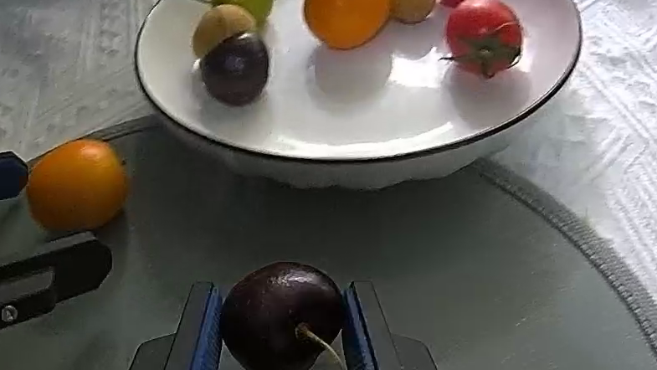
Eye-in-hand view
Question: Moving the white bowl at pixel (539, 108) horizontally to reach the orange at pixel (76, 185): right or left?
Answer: Left

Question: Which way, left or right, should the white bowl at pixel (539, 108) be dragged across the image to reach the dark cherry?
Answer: Left

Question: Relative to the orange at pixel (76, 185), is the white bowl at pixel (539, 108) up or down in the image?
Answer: Up

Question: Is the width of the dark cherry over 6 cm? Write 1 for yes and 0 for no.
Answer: 0

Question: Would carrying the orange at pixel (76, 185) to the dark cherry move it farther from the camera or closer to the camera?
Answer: Closer

